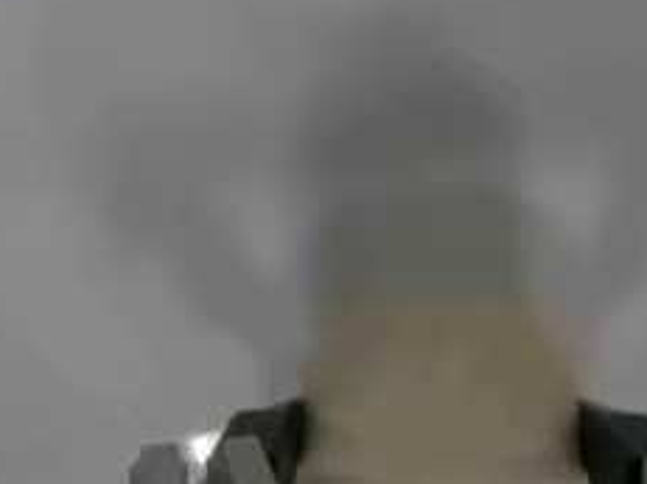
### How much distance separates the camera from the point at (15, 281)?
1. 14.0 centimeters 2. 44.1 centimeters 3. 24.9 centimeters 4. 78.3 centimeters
3

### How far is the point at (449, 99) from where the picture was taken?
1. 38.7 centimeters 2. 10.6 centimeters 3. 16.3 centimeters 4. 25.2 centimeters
4

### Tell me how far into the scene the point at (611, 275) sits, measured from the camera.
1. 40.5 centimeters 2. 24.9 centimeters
2

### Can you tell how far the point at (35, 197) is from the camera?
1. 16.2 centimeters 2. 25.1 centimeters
2

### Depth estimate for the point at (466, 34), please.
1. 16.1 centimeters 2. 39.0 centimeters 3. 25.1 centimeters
3

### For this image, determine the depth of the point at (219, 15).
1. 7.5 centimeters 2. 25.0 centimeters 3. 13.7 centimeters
2

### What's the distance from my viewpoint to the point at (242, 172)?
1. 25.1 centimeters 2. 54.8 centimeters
1

